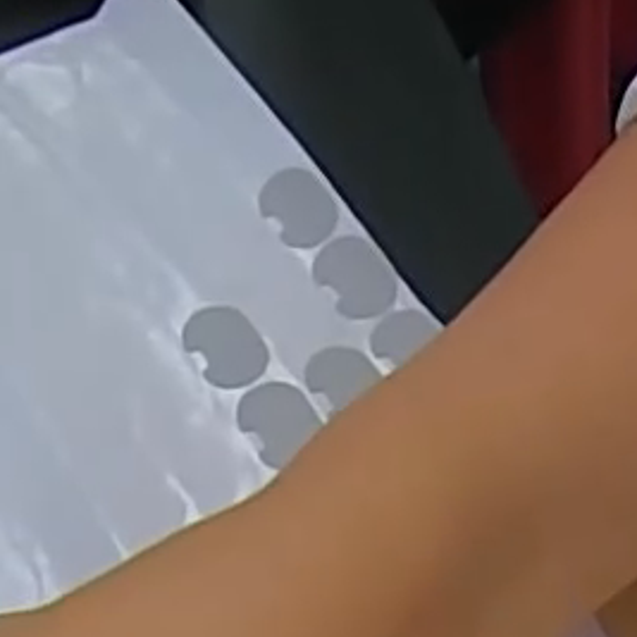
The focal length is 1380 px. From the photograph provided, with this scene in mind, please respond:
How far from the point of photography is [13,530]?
0.361 meters

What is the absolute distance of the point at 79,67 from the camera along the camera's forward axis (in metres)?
0.472

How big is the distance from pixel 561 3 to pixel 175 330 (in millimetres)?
647

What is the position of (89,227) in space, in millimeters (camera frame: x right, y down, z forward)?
(-70, -28, 424)

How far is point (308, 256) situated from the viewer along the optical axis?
0.417 metres

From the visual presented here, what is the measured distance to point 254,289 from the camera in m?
0.412

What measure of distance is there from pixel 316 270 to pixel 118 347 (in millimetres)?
63

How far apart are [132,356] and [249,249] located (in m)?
0.051

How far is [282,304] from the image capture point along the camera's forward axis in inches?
16.04

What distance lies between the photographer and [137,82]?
0.458 m

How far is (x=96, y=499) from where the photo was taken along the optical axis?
0.367 meters

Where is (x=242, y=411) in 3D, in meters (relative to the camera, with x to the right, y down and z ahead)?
(-0.021, 0.026, 0.386)

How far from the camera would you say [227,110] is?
17.62 inches

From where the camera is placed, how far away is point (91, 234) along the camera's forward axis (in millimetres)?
422

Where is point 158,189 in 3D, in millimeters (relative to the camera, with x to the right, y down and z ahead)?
(-50, -40, 432)

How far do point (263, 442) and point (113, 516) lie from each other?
0.150 ft
